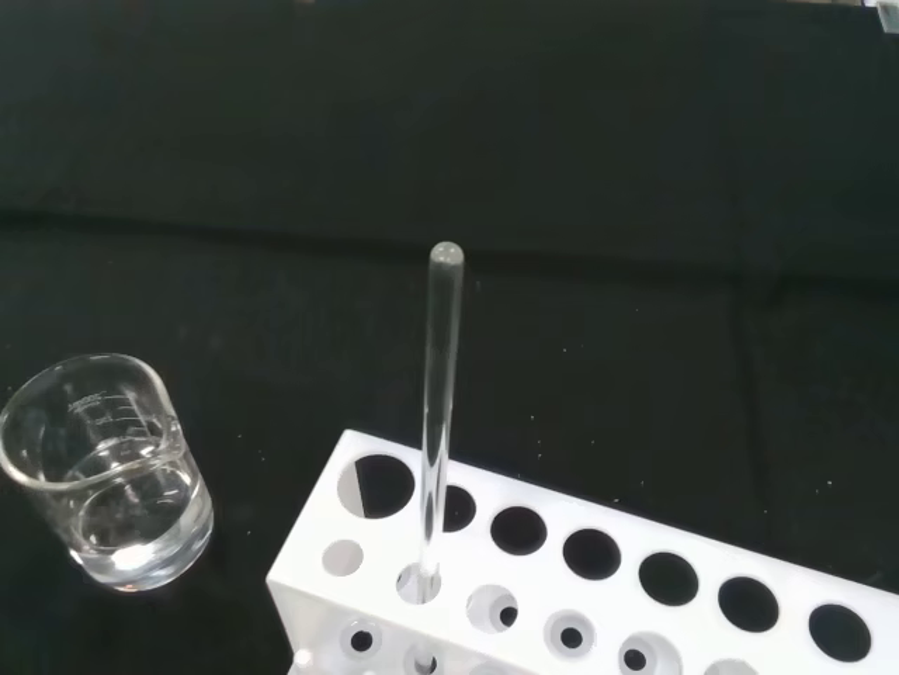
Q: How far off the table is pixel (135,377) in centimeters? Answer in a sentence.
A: Its height is 8.5 centimeters.
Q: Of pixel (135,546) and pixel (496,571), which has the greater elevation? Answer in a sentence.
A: Pixel (496,571) is higher.
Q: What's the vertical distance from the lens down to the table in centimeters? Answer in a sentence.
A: It's 38.4 centimeters up.
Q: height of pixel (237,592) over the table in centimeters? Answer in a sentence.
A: It's 0.0 centimeters up.
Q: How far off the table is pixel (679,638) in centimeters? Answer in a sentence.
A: Its height is 8.8 centimeters.
